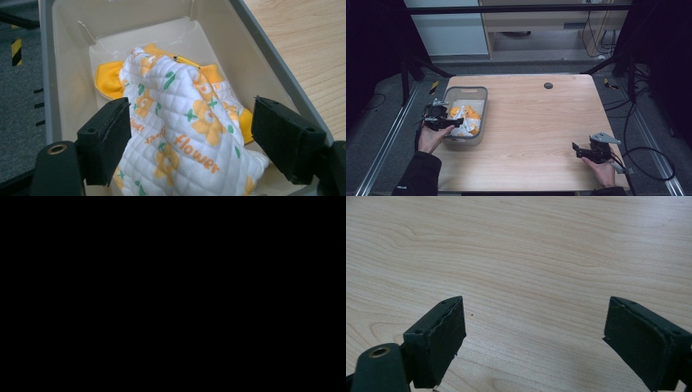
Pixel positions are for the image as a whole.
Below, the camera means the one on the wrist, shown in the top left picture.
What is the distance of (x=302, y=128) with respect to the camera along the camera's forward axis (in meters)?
0.067

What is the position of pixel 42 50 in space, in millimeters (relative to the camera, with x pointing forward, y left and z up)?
(152, 113, 41)

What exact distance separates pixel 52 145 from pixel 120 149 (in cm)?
2.9

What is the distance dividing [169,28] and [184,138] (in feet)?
0.692

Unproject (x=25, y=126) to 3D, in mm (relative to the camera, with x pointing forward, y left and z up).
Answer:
(812, 686, -133)

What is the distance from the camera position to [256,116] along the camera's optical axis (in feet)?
0.316

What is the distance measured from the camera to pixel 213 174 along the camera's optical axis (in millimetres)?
102

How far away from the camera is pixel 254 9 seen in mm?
297

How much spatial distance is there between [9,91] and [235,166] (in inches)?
45.29

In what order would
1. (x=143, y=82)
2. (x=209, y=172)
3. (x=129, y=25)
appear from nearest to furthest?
(x=209, y=172), (x=143, y=82), (x=129, y=25)

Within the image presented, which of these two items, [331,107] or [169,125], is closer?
[169,125]

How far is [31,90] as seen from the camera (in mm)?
879

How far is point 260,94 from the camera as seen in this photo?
7.16 inches

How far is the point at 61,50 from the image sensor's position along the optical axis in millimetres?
175

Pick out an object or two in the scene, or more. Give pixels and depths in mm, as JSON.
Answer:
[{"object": "quilted white cloth", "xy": [183, 135], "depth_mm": 111}]

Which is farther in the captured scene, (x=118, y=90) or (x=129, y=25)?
(x=129, y=25)

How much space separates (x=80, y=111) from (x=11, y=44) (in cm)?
117.8

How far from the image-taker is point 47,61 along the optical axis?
147 millimetres
